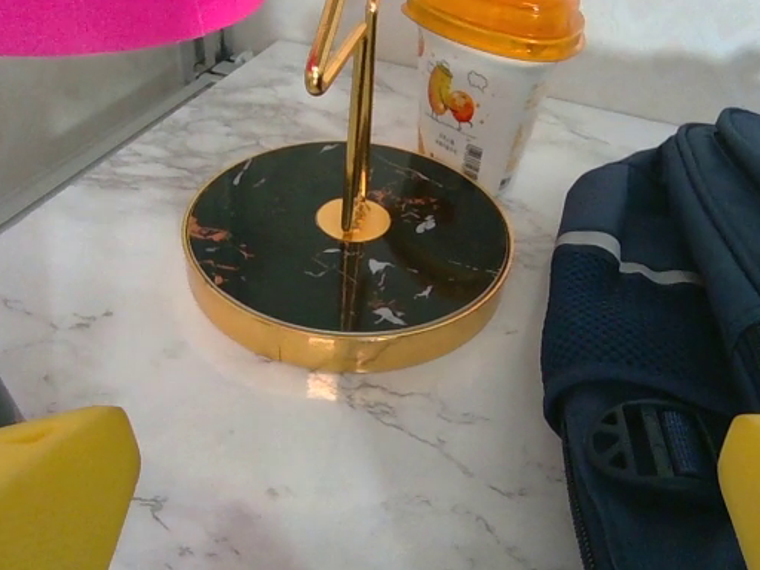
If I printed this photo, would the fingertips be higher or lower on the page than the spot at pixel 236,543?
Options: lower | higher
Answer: higher
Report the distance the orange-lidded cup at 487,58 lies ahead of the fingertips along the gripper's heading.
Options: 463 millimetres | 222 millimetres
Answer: 222 millimetres
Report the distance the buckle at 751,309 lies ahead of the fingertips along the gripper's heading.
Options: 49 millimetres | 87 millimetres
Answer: 87 millimetres
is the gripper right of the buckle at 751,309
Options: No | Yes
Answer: No
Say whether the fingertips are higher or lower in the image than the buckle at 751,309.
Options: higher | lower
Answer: lower
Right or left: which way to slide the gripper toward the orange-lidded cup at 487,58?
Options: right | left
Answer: right
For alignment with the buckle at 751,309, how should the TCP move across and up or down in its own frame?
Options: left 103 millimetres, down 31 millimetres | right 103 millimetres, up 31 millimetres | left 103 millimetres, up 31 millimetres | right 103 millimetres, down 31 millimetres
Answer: right 103 millimetres, down 31 millimetres
